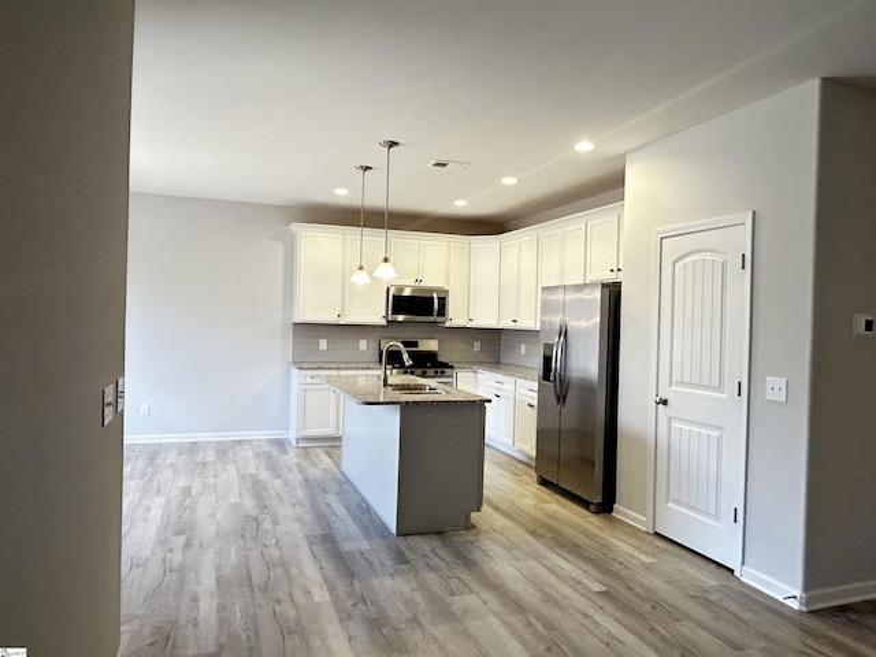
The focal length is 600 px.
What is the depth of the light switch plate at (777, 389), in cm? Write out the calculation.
Opposite edges: (776, 376), (776, 402)
Actual span ≈ 13.7 cm
Span in the image = 402 - 376 = 26 px
Depth = focal length · actual span / span in the image = 600 · 13.7 / 26 = 316.2 cm
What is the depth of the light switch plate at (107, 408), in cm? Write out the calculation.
Opposite edges: (108, 385), (107, 425)
Actual span ≈ 13.6 cm
Span in the image = √((108 - 107)² + (425 - 385)²) = 40 px
Depth = focal length · actual span / span in the image = 600 · 13.6 / 40 = 204.0 cm
